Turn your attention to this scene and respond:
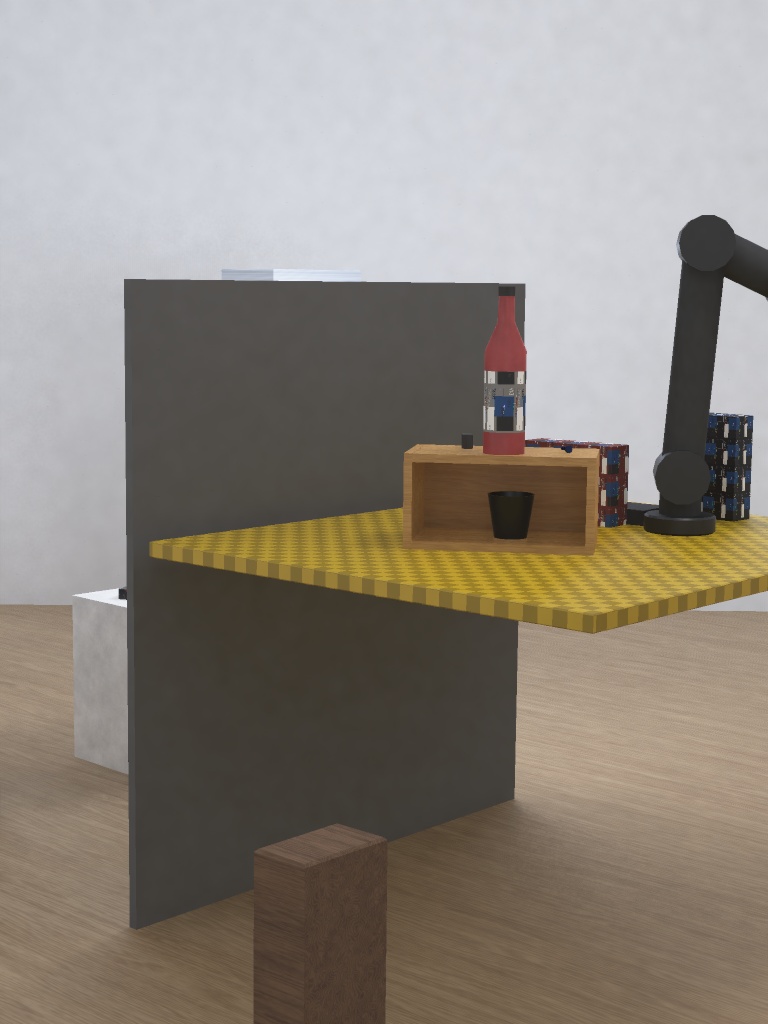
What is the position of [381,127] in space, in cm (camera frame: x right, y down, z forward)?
(-0.9, -142.4, 640.6)

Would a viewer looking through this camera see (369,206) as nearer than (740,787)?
No

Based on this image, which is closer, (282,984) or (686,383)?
(282,984)

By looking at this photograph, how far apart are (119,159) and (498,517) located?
12.122 ft

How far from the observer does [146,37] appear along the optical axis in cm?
635.6

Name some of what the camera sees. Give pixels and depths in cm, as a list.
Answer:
- cup (510, 513): 316.1 cm

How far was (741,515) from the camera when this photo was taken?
3587 millimetres

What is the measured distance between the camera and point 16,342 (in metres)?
6.498

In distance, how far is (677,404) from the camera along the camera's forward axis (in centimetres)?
335.2

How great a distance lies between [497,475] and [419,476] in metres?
0.160

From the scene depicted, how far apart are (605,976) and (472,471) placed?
0.960m

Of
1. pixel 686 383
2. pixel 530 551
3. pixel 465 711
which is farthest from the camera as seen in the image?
pixel 465 711

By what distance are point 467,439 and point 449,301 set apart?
70.0 cm

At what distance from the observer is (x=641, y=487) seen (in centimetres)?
659.2

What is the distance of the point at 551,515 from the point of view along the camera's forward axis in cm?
328.0

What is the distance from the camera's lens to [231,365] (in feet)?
11.052

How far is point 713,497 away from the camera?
359.2 cm

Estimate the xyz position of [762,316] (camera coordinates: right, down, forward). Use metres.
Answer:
(1.425, -0.736, 6.511)
